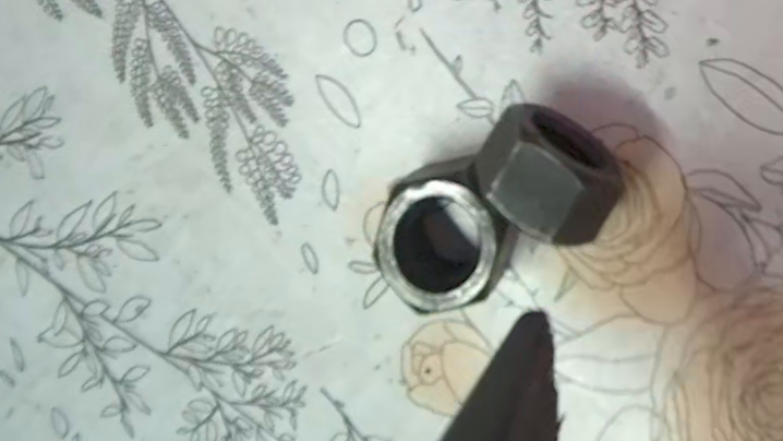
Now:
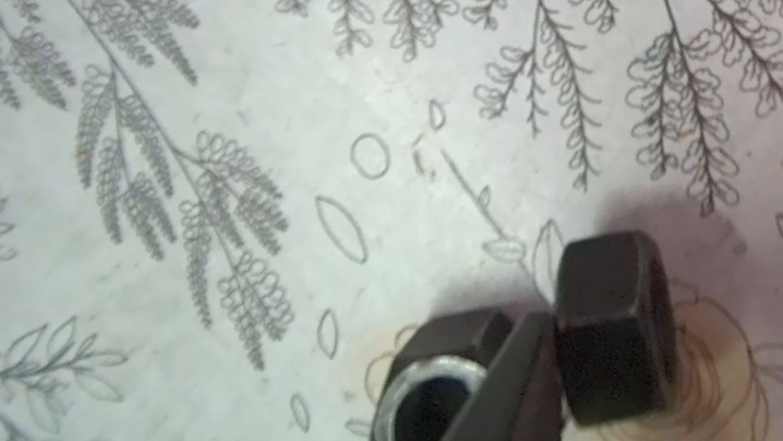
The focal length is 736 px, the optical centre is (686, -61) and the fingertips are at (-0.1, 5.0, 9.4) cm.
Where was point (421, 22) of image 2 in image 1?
out of view
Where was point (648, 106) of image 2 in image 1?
out of view
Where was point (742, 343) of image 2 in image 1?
[676, 171]
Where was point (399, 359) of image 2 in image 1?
[392, 203]
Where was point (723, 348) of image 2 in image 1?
[660, 176]
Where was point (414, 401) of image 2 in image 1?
[409, 221]
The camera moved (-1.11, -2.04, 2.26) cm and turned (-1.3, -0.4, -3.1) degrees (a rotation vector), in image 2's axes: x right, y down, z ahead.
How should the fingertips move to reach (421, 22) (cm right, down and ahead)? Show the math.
Match in image 1: out of view, so can't triangulate
Depth by eye ≈ 11.2 cm
Right of the camera = (x − centre x) × depth ÷ focal length = (421 − 686) × 11.2 ÷ 736 = -4.0 cm
Down from the camera = (y − centre y) × depth ÷ focal length = (22 − (-61)) × 11.2 ÷ 736 = 1.3 cm
From the fingertips = (right, down, depth) − fingertips = (-4.0, 1.3, 11.2) − (-0.1, 5.0, 9.4) = (-3.9, -3.7, 1.8) cm
Between the fingers? no
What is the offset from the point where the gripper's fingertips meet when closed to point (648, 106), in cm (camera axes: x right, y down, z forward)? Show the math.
Match in image 1: out of view, so can't triangulate
Depth by eye ≈ 11.0 cm
Right of the camera ≈ -0.6 cm
Down from the camera ≈ 2.3 cm
From the fingertips = (right, down, depth) − fingertips = (-0.6, 2.3, 11.0) − (-0.1, 5.0, 9.4) = (-0.5, -2.7, 1.6) cm
Between the fingers? no
